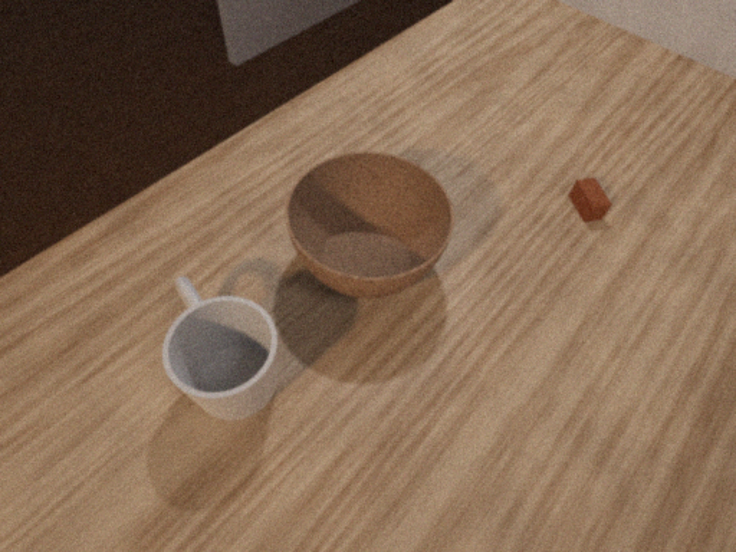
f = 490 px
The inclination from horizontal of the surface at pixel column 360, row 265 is 0°.
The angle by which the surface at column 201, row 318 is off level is 85°.
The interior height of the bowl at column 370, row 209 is 62 mm.
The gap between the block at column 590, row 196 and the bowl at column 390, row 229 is 151 mm.
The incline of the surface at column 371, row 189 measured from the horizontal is 67°.
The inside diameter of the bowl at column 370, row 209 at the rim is 123 mm.
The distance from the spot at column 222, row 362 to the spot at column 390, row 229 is 184 mm.
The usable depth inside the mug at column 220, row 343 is 58 mm.
